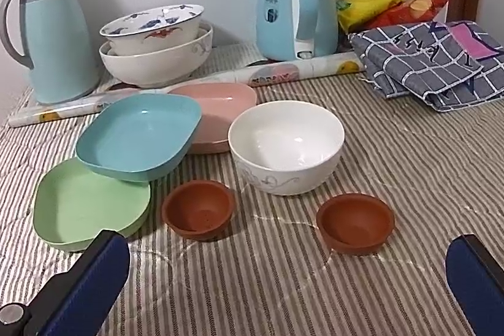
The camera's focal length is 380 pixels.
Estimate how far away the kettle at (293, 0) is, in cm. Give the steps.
Real size ≈ 12.7 cm
Edge pixels: (257, 0), (334, 0)
Apparent size = 334 - 257 = 77 px
Distance from the camera = focal length · real size / apparent size = 380 · 12.7 / 77 = 62.7 cm
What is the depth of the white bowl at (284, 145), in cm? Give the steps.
Real size ≈ 11.6 cm
Edge pixels: (230, 148), (341, 148)
Apparent size = 341 - 230 = 111 px
Distance from the camera = focal length · real size / apparent size = 380 · 11.6 / 111 = 39.7 cm
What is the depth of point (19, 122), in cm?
50.5
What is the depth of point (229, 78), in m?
0.562
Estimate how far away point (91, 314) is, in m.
0.080
